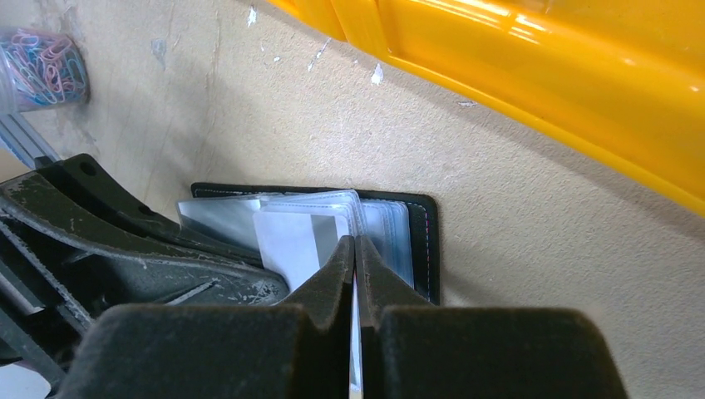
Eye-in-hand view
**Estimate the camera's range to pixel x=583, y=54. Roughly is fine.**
6cm.

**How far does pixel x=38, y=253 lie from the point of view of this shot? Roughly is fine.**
14cm.

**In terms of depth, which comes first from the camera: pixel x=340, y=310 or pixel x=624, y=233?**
Pixel x=340, y=310.

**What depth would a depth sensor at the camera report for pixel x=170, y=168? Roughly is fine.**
24cm.

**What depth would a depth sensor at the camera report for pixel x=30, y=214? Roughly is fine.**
14cm.

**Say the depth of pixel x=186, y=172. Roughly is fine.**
23cm.

